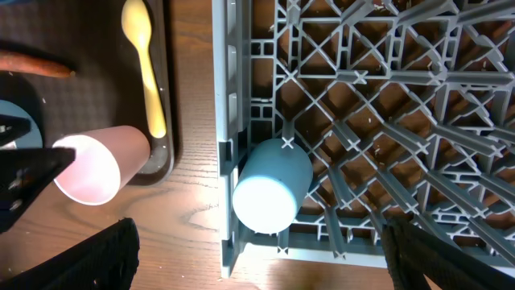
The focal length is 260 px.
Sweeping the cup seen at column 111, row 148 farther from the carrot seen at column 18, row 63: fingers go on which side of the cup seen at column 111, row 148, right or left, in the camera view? left
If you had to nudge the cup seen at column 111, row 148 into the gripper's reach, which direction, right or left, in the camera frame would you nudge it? right
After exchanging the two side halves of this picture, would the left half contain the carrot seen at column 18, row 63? no
